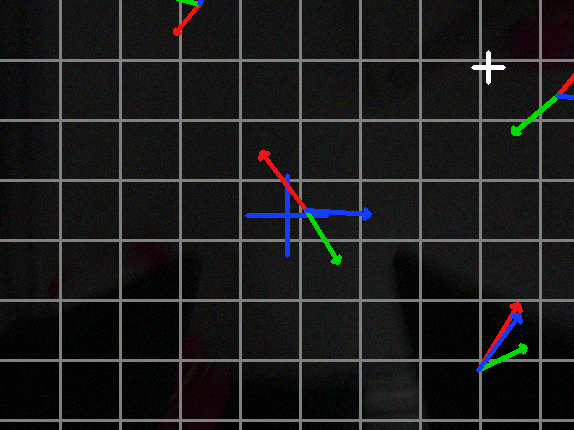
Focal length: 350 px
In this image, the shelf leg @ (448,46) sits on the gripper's right.
